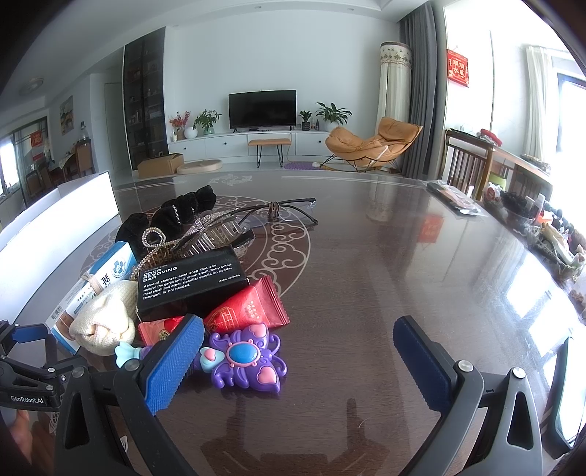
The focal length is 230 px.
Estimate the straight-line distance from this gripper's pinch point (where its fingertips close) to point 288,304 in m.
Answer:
0.080

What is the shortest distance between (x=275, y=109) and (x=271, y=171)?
97.82 inches

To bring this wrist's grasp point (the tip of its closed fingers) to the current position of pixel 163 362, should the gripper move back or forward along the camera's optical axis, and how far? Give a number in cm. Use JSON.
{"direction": "back", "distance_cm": 6.5}

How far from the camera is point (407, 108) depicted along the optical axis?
2.076 m

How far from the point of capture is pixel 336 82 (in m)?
2.264

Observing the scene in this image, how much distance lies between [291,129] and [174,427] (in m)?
3.044

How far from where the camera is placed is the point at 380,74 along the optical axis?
2.128 meters

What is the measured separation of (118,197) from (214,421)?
0.642 m

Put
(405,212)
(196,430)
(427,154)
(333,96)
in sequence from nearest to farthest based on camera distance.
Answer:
1. (196,430)
2. (405,212)
3. (427,154)
4. (333,96)

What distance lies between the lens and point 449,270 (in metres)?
0.249

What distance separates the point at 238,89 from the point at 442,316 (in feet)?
10.434

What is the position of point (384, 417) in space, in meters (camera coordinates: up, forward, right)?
(-0.115, 0.117, 0.060)

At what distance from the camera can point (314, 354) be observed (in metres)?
0.164

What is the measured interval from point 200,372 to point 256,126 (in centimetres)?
302.8

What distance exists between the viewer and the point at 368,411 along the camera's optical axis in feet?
0.403

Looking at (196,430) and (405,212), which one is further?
(405,212)

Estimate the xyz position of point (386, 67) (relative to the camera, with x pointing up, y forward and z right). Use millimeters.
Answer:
(2226, 1875, 1072)

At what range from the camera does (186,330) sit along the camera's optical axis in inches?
3.47

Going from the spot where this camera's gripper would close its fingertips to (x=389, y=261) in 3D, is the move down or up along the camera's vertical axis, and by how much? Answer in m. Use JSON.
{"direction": "up", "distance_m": 0.024}

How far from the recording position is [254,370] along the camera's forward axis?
0.133m

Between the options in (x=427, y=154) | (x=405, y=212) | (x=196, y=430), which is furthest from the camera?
(x=427, y=154)

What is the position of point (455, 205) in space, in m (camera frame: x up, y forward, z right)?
(0.106, 0.417, 0.361)

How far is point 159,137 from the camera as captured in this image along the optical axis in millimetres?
2523

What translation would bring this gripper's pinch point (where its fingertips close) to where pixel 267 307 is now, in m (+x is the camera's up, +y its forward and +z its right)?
(-0.010, 0.056, -0.026)

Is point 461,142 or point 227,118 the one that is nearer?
point 461,142

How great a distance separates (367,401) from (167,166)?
10.153 feet
